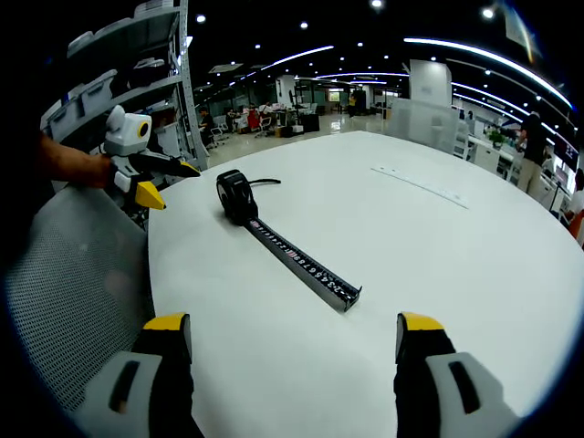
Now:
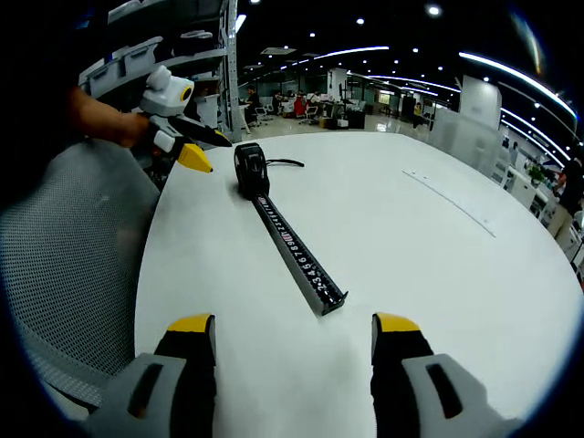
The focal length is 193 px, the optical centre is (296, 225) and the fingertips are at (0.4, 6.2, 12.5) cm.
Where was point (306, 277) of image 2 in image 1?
[322, 284]
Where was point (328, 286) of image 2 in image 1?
[342, 286]
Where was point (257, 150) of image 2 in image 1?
[240, 176]
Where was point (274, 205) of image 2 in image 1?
[268, 226]
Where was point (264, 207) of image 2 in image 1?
[259, 230]
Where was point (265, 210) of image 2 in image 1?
[261, 232]
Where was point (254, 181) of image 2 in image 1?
[242, 207]
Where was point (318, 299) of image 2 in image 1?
[339, 299]
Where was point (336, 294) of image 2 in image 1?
[351, 291]
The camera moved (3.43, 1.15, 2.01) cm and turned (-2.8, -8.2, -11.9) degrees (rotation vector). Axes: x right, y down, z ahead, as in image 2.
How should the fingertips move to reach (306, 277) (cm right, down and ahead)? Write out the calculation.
In image 1: (322, 284)
Lens distortion: small
Corrected for the turn = (322, 284) rotated by (2.8, 8.2, 11.9) degrees = (338, 282)
Disparity in x = 338 - 306 = 32 px
Pixels from centre = 338 - 296 = 42 px
Depth = (focal length * move right - pixels from centre * move ahead) / disparity = (193 * 3.43 - 42 * 2.01) / 32 = (661.99 - 84.42) / 32 = 577.57 / 32 = 18.0 cm
Right of the camera = (x - centre x) * depth / focal length = (306 - 296) * 18.0 / 193 = 0.9 cm
Down from the camera = (y - centre y) * depth / focal length = (277 - 225) * 18.0 / 193 = 4.8 cm
Offset = (right, down, depth) - fingertips = (0.9, 4.8, 18.0) - (0.4, 6.2, 12.5) = (0.5, -1.4, 5.5) cm
Between the fingers? no
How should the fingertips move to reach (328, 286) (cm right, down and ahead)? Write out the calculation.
In image 1: (342, 286)
Lens distortion: small
Corrected for the turn = (342, 286) rotated by (2.8, 8.2, 11.9) degrees = (358, 289)
Disparity in x = 358 - 328 = 30 px
Pixels from centre = 358 - 296 = 62 px
Depth = (focal length * move right - pixels from centre * move ahead) / disparity = (193 * 3.43 - 62 * 2.01) / 30 = (661.99 - 124.62) / 30 = 537.37 / 30 = 17.9 cm
Right of the camera ~ 3.1 cm
Down from the camera ~ 5.8 cm
Offset = (right, down, depth) - fingertips = (3.1, 5.8, 17.9) - (0.4, 6.2, 12.5) = (2.7, -0.4, 5.4) cm
Between the fingers? no
